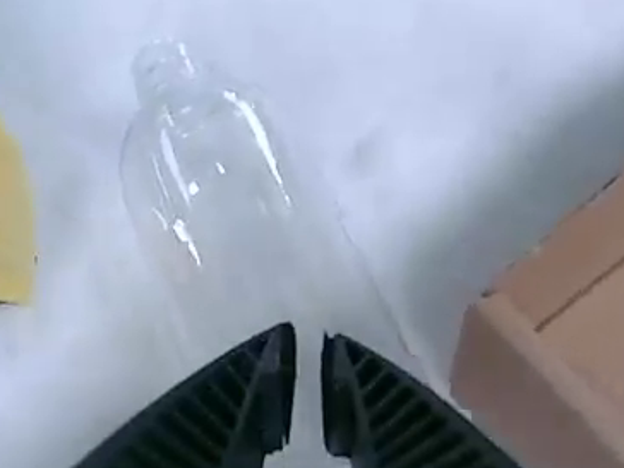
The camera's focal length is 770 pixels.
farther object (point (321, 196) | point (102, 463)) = Point (321, 196).
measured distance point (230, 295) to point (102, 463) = 10.1 cm.
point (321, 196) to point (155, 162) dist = 5.0 cm.
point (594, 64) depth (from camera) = 22.3 cm.
